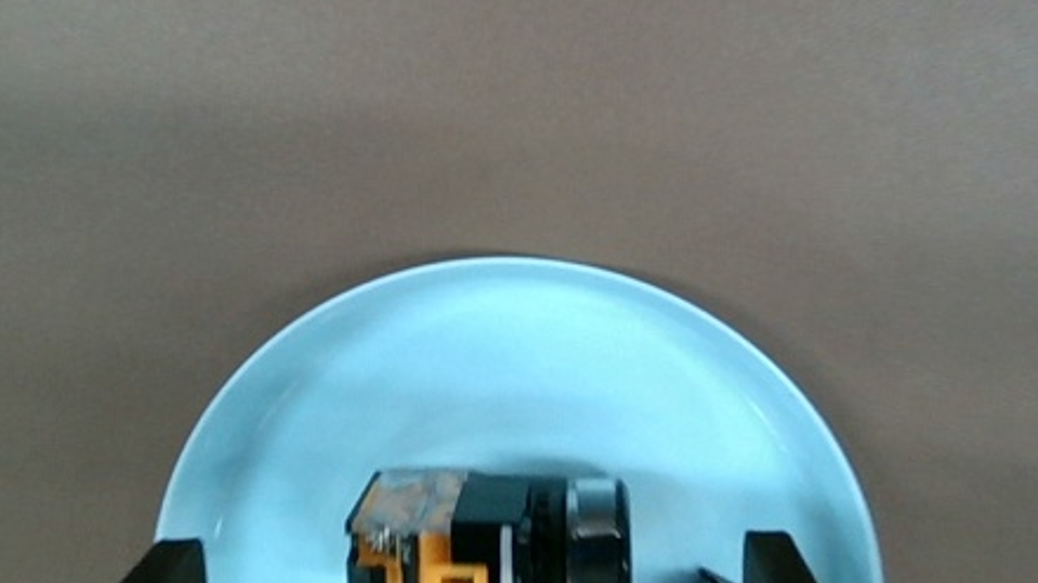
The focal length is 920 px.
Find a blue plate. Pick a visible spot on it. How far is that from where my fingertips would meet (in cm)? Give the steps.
Where the fingertips would meet: at (480, 554), depth ≈ 16.4 cm
Blue plate: at (501, 364), depth ≈ 23.7 cm
Forward = object depth − fingertip depth = 23.7 − 16.4 = 7.3 cm
Right of the fingertips ≈ 0.1 cm
Down from the fingertips ≈ -2.2 cm
Total distance = √(forward² + right² + down²) = √(7.3² + 0.1² + (-2.2)²) = 7.6 cm
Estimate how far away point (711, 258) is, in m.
0.23
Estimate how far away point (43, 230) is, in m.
0.24
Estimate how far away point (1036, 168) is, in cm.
22.6
